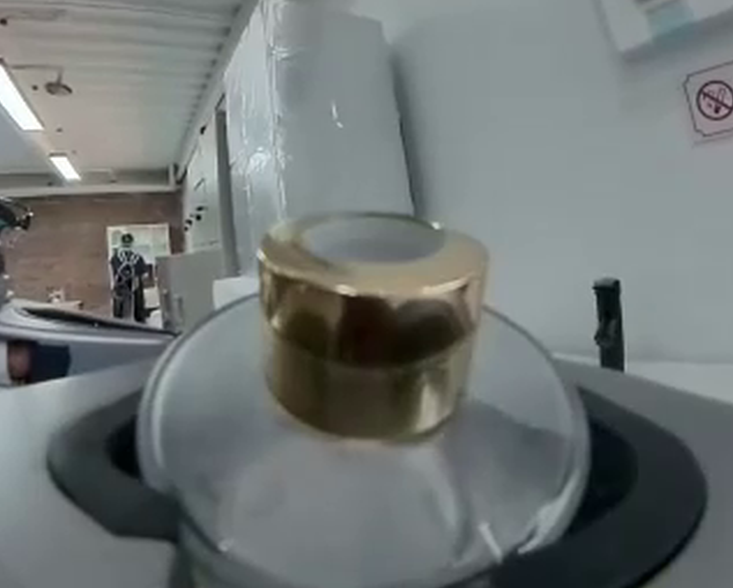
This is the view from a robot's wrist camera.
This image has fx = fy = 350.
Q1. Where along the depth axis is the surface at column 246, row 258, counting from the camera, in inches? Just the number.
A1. 37.6

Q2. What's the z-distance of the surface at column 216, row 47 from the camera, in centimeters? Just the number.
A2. 202.4

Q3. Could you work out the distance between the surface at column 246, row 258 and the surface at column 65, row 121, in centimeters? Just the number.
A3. 363.7

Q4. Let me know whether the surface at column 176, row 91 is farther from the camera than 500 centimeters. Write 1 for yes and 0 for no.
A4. 0

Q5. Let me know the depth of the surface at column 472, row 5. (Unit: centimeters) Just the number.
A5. 61.9

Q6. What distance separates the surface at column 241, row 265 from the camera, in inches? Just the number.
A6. 39.7

